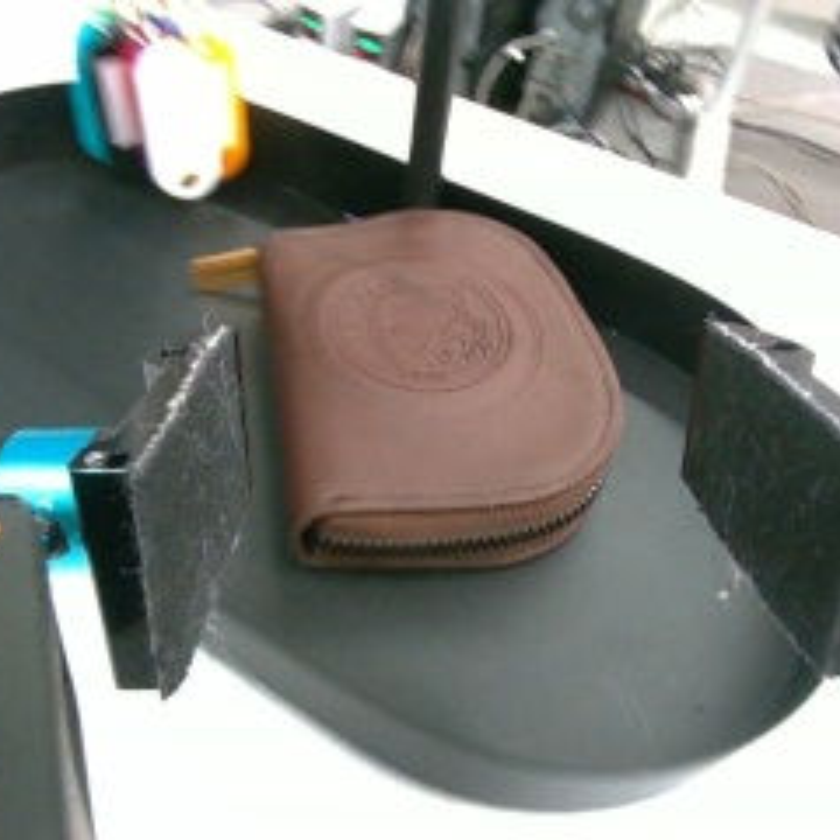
Prompt: Estimate the camera's range to the pouch.
A: 331 mm
B: 183 mm
C: 599 mm
Response: B

Prompt: Ignore everything else; how wide is the pouch?
A: 46 mm
B: 150 mm
C: 83 mm
Response: C

Prompt: What's the depth to the tray?
A: 167 mm
B: 94 mm
C: 53 mm
Response: A

